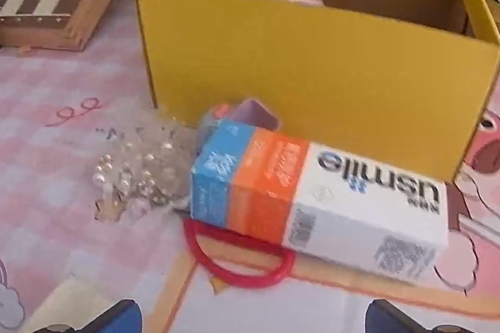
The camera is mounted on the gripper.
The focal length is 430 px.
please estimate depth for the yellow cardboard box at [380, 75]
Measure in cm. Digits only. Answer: 25.2
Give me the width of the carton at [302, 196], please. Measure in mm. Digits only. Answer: 64
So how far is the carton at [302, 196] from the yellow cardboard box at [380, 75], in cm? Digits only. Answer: 9.5
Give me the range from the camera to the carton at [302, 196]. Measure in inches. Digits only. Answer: 9.0
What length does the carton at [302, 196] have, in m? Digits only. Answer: 0.145
